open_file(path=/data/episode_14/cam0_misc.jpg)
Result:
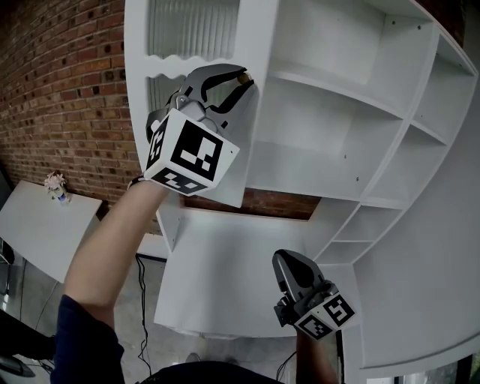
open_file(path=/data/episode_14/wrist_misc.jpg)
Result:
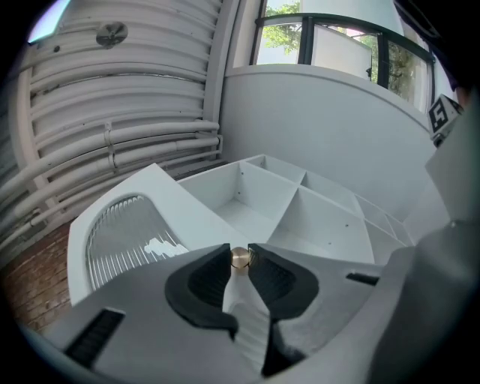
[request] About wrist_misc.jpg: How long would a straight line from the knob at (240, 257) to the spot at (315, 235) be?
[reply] 53.3cm
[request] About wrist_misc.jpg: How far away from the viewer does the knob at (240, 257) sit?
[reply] 10.2cm
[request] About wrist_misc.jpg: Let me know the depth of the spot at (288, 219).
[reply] 52.2cm
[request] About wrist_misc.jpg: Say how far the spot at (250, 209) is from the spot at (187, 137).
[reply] 117.0cm
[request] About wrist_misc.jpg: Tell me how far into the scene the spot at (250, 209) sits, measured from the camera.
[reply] 63.9cm
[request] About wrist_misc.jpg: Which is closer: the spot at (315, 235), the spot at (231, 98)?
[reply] The spot at (315, 235)
